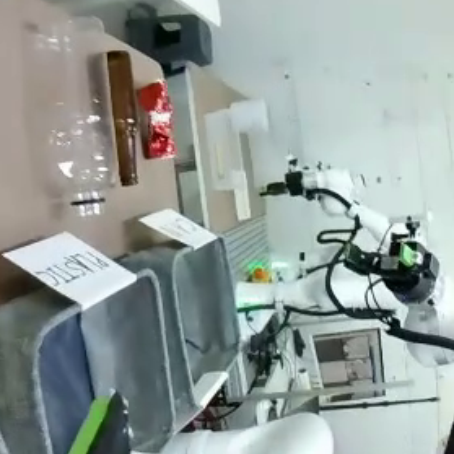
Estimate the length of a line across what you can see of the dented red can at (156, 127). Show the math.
Physical span ≈ 12.7 cm
Endpoints: (152, 83), (160, 159)
Span in the image = √((160 - 152)² + (159 - 83)²) = 76 px
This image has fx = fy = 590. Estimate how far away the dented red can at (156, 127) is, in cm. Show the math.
Depth = focal length × physical span / span in the image = 590 × 12.7 / 76 = 98.6 cm
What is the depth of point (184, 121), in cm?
166.6
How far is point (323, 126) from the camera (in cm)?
278.6
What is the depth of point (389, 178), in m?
2.76
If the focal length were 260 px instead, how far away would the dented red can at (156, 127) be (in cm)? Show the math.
Depth = focal length × physical span / span in the image = 260 × 12.7 / 76 = 43.4 cm
